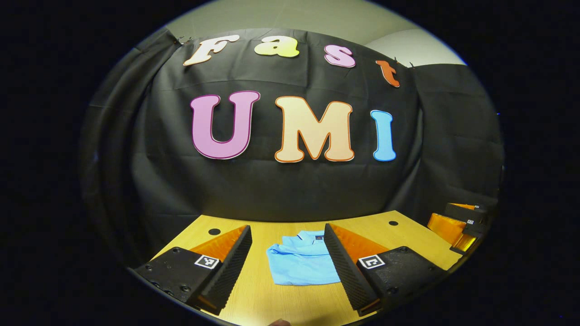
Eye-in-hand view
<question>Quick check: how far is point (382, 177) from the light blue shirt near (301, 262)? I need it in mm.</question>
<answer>565 millimetres.</answer>
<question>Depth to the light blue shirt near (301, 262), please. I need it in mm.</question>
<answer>330 millimetres.</answer>
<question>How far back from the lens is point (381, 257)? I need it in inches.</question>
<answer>2.4 inches.</answer>
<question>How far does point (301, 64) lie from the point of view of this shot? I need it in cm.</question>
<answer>54.5 centimetres.</answer>
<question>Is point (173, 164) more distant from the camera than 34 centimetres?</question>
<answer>Yep.</answer>
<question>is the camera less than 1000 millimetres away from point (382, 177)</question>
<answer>Yep.</answer>
